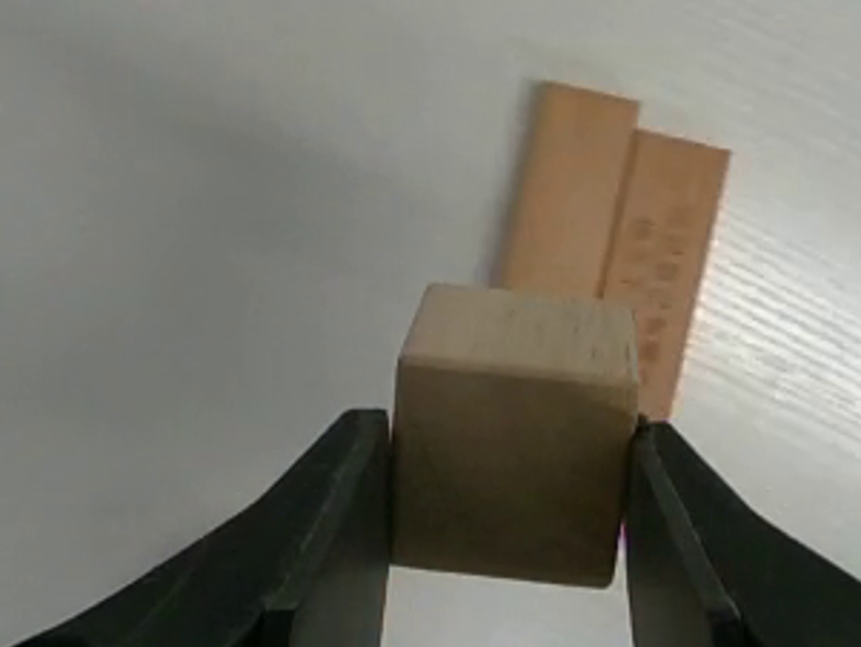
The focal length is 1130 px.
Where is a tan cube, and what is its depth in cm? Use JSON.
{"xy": [516, 405], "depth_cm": 13.6}
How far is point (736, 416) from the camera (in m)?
0.301
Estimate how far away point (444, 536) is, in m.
0.143
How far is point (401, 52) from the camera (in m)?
0.289
